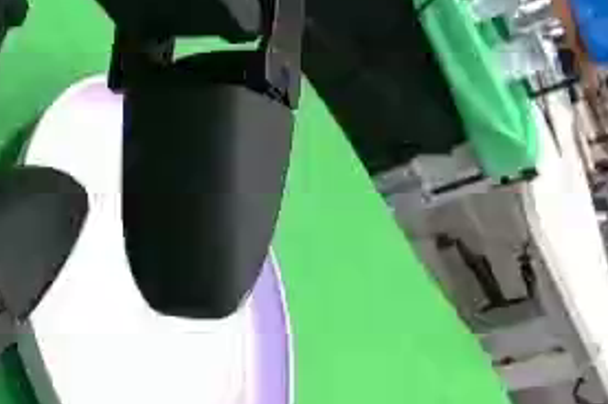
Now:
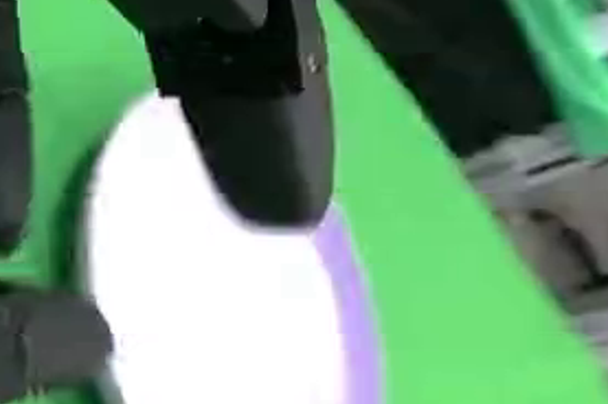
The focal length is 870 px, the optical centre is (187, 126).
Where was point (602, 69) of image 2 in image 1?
[506, 92]
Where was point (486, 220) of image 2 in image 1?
[396, 233]
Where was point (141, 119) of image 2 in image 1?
[72, 102]
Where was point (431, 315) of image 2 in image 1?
[340, 315]
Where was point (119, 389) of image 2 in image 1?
[45, 357]
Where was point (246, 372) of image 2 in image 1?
[165, 355]
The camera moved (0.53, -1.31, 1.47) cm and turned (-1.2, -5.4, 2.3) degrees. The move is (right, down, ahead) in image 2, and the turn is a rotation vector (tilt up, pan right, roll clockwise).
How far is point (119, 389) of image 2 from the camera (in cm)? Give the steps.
Same point in image 1: (45, 357)
Lens distortion: small
With the camera's turn undone = (45, 357) rotated by (1.2, 5.4, -2.3) degrees = (137, 339)
Shift in y = 339 - 389 = -50 px
Pixels from centre = 339 - 126 = 213 px
Depth = (focal length * move down - pixels from centre * move ahead) / shift = (870 * (-1.31) - 213 * 1.47) / (-50) = (-1139.7 - 313.11) / (-50) = -1452.81 / (-50) = 29.1 cm
